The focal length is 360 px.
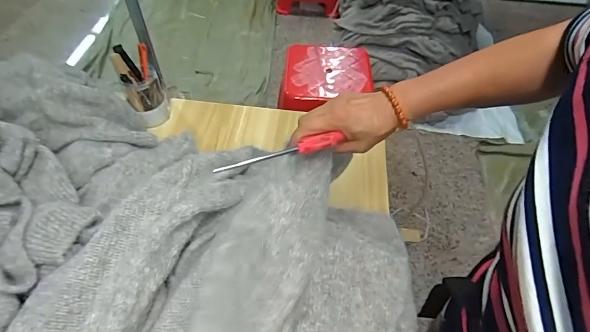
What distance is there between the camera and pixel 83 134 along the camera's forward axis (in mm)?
614

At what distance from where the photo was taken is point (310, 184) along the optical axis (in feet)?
1.486

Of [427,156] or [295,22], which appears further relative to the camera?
[295,22]

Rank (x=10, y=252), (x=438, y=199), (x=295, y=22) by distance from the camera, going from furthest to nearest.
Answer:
(x=295, y=22)
(x=438, y=199)
(x=10, y=252)

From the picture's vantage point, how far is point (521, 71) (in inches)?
16.08

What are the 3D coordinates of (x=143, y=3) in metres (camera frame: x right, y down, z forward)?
(-1.019, -1.097, 2.336)

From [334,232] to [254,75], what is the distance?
1371 mm

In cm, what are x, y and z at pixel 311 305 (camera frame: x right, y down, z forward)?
(2.1, 17.6, 46.0)

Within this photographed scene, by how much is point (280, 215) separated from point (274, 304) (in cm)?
9.9

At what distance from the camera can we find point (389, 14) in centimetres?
167.6

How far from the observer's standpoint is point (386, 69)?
5.434 feet

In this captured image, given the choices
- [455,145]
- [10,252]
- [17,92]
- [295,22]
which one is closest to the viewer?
[10,252]

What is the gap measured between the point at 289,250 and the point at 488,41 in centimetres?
231.7

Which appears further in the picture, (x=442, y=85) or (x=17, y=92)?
(x=17, y=92)

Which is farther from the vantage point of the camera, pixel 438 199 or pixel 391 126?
pixel 438 199

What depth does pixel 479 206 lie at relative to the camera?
4.793 feet

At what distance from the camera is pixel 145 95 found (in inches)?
28.37

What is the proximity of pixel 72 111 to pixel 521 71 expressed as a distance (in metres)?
0.680

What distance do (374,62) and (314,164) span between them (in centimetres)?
136.3

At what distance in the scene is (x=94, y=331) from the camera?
42.4 cm

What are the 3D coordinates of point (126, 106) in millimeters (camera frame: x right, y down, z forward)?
(-327, -115, 677)

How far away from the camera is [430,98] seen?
0.434m
